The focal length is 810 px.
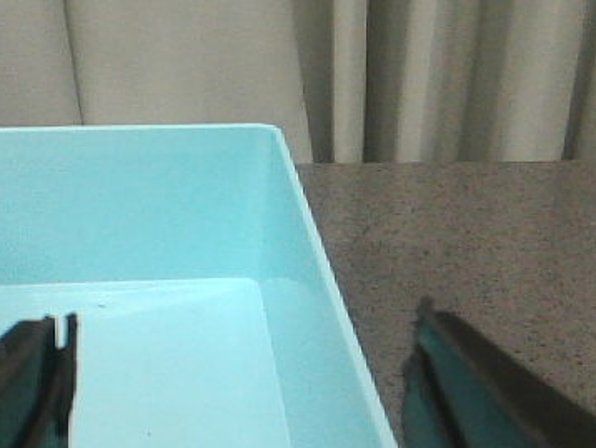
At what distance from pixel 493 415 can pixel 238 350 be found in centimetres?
36.4

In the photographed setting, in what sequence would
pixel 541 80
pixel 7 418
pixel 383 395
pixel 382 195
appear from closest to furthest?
1. pixel 7 418
2. pixel 383 395
3. pixel 382 195
4. pixel 541 80

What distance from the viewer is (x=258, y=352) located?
44.7 cm

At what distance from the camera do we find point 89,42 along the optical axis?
2.113 ft

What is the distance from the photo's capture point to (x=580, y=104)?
29.16 inches

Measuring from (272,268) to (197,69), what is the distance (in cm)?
25.0

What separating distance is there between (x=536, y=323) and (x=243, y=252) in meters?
0.18

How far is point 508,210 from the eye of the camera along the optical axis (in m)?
0.63

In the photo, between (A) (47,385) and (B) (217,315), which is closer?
(A) (47,385)

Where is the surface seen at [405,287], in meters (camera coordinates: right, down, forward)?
(0.067, 0.039, 0.522)

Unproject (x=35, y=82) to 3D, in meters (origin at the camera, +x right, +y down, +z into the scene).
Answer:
(-0.205, -0.111, 0.622)

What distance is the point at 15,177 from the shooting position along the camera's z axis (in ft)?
1.52

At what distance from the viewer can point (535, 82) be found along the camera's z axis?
27.34 inches

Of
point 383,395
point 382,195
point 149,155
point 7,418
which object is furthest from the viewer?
point 382,195

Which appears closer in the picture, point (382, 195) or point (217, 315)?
point (217, 315)

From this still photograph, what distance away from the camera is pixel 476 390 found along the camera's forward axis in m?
0.10

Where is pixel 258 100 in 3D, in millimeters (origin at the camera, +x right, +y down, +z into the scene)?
(-32, -101, 664)

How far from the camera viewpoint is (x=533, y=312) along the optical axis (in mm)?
502

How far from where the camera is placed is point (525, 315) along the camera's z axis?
1.635 ft

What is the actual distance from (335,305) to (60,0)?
41.6 centimetres

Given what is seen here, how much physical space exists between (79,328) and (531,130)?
435 mm

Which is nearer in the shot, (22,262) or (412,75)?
(22,262)

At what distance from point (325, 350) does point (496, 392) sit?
0.23 m
